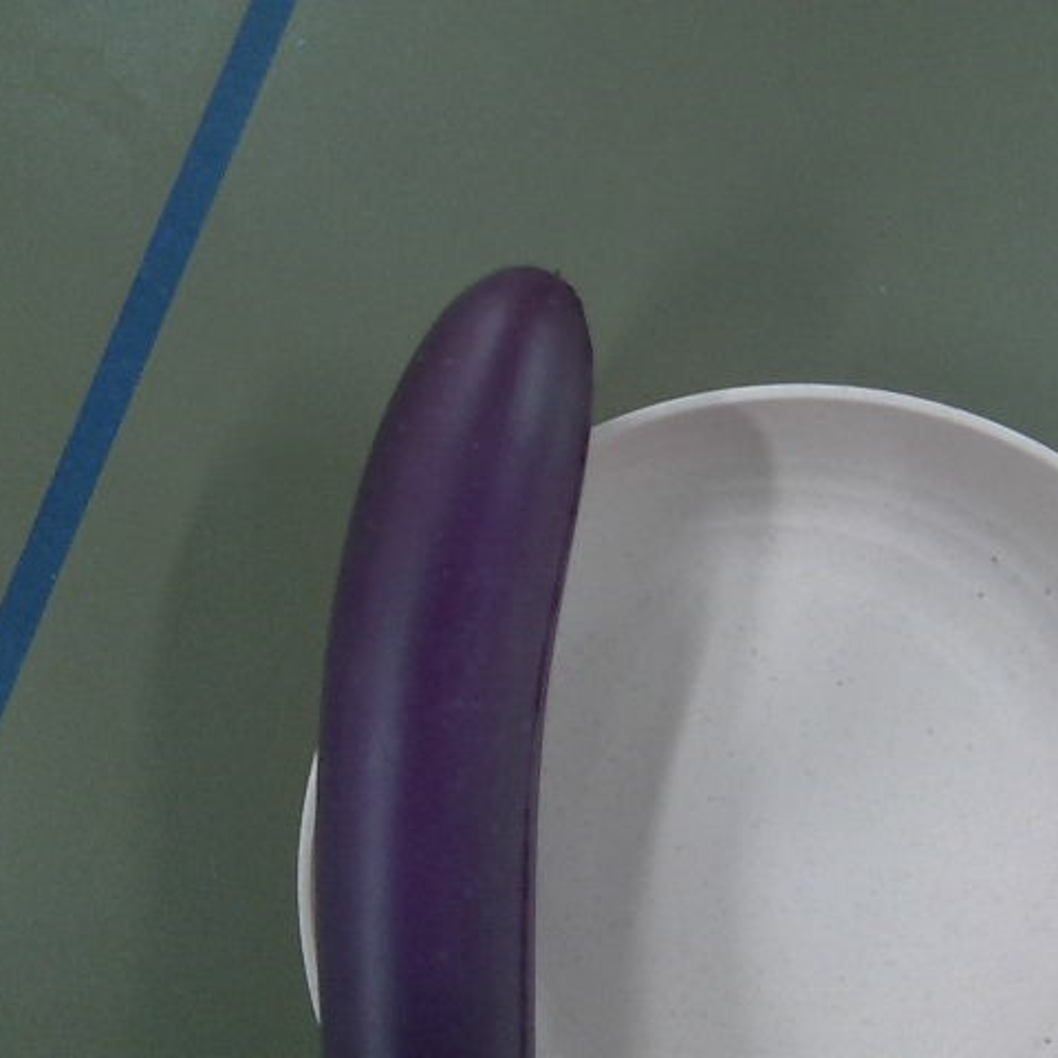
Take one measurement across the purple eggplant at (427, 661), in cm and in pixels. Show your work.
Real size ≈ 3.8 cm
Endpoints: (327, 652), (547, 673)
Size in pixels = sqrt((547 - 327)^2 + (673 - 652)^2) = 221 px
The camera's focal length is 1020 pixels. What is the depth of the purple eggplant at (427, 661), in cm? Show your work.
Depth = focal length * real size / size in pixels = 1020 * 3.8 / 221 = 17.5 cm
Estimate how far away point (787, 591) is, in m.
0.226
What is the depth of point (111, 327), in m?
0.241
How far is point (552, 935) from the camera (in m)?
0.227
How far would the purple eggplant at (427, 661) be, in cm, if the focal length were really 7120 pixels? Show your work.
Depth = focal length * real size / size in pixels = 7120 * 3.8 / 221 = 122.4 cm
